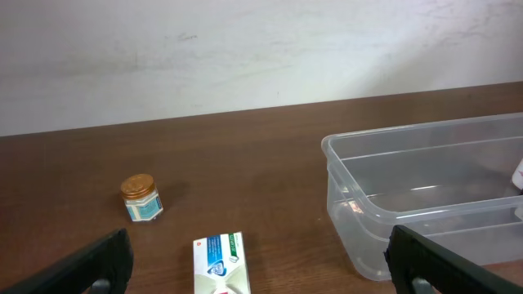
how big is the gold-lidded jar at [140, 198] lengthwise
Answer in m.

~0.057 m.

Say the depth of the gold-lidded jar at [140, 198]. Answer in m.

~0.311 m.

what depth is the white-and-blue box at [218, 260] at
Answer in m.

~0.249 m.

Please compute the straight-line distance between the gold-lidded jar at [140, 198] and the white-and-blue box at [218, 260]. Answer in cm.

~12.8 cm.

